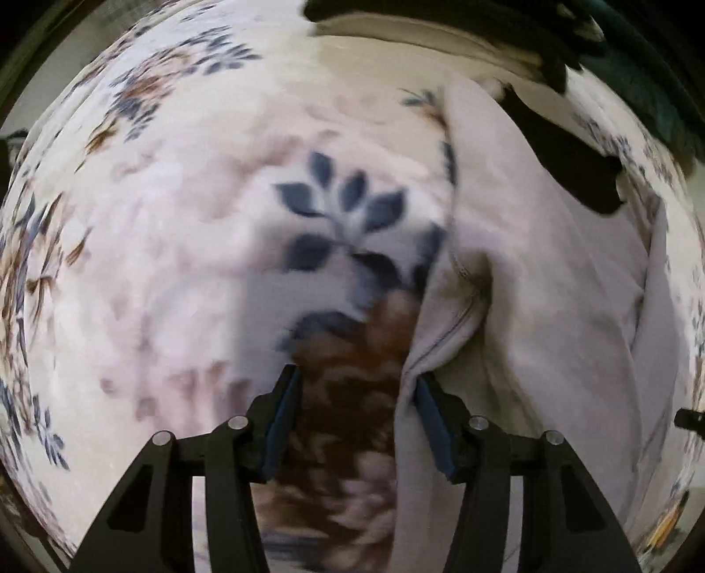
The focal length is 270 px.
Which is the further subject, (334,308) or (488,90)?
(488,90)

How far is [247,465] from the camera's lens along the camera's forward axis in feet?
0.21

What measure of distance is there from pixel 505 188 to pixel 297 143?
0.391 feet

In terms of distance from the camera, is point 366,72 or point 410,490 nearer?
point 410,490

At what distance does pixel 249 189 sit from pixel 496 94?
22.6 centimetres

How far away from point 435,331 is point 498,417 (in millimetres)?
55

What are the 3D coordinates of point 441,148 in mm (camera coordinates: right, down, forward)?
(53, -90, 142)

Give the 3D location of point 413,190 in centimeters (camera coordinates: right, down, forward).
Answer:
(3.1, -5.6, 13.2)

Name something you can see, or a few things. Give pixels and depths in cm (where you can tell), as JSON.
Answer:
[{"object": "white garment", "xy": [541, 281]}, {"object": "floral blanket", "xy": [185, 229], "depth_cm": 11.6}]

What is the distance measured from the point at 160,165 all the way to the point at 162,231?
0.172 ft

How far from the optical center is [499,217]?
0.392 ft

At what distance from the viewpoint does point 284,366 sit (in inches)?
4.19

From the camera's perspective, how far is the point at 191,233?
116 mm

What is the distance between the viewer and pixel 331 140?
0.447 ft

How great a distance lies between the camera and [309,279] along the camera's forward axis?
11.6cm

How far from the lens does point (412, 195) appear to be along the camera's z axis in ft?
0.43

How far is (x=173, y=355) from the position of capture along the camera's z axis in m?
0.10

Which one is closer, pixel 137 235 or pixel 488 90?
pixel 137 235
